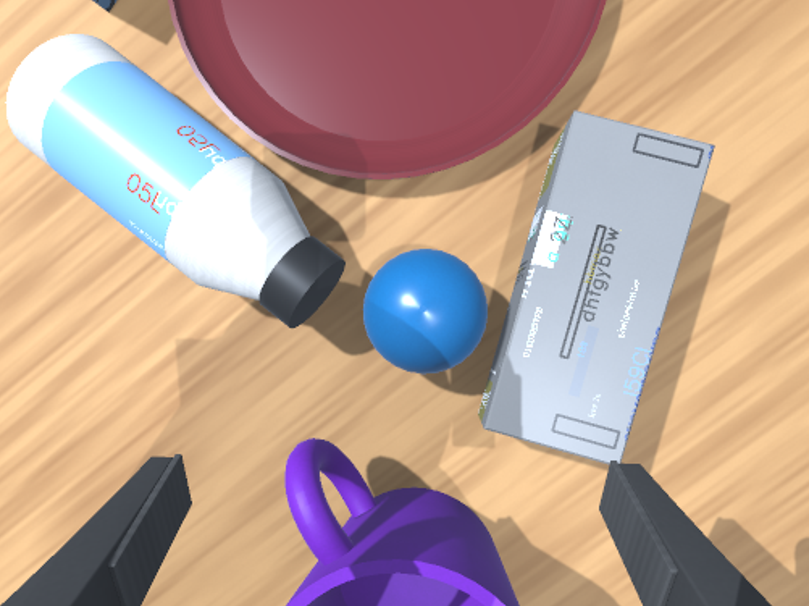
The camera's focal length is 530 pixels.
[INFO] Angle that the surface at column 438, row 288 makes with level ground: 22 deg
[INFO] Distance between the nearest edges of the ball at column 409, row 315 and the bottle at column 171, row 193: 0.5 in
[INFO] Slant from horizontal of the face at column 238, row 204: 32 deg
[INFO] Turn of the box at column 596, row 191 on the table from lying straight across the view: 75 deg
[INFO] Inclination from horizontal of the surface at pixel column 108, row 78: 38 deg
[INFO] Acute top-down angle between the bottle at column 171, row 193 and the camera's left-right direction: 38 deg
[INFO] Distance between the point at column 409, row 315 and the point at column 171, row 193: 3.2 in
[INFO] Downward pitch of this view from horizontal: 85 deg
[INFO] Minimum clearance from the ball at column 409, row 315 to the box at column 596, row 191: 0.3 in
